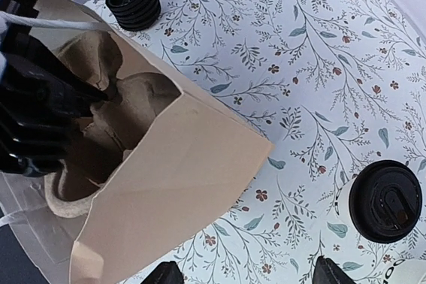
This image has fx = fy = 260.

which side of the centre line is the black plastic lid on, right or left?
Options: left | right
right

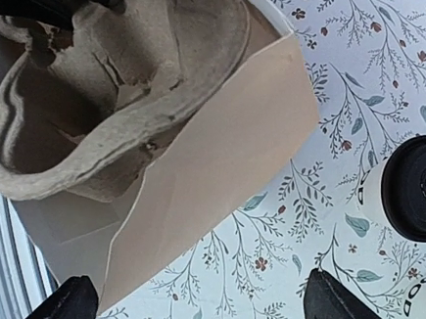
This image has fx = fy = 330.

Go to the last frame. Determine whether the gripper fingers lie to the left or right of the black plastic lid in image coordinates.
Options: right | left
left

